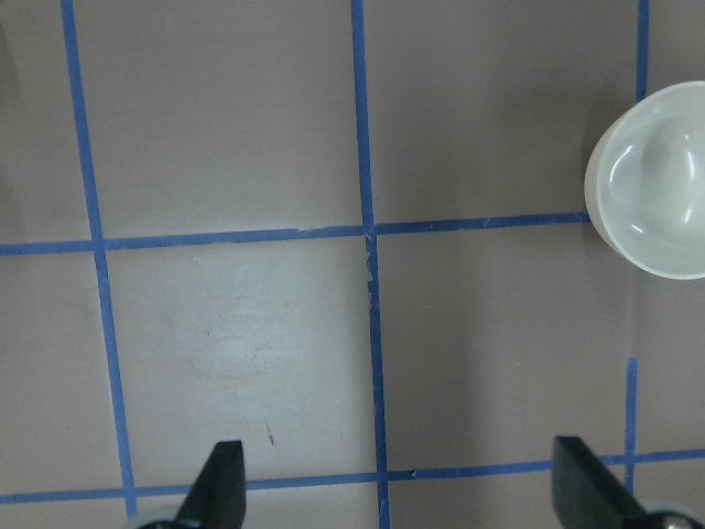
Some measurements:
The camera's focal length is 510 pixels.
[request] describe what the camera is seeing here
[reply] A wrist or gripper camera looks down at a grayish surface marked with a blue line grid, with a glossy white bowl at the right edge and dark gripper fingers at the bottom.
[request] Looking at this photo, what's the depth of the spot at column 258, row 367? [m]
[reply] 0.470 m
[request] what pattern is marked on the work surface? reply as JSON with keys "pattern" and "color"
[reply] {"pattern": "grid", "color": "blue"}
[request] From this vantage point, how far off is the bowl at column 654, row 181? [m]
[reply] 0.452 m
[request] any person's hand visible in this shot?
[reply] No, none visible.
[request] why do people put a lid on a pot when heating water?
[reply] It traps heat and steam, so the water boils faster.
